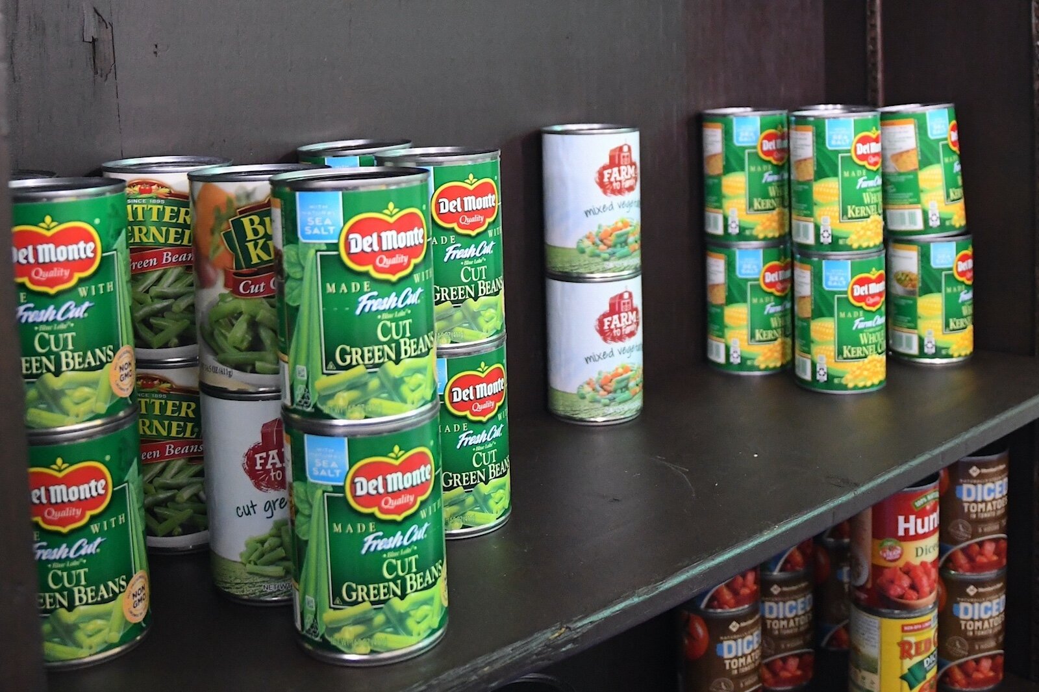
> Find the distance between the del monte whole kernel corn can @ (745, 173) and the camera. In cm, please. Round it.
The depth is 140 centimeters.
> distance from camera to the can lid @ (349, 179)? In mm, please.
Around 918 millimeters.
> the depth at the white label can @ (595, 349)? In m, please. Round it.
Somewhere near 1.27 meters.
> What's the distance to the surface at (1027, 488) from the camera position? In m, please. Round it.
1.45 meters, roughly.
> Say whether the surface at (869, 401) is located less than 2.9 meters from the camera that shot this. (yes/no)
Yes.
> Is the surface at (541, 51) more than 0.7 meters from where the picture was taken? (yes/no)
Yes.
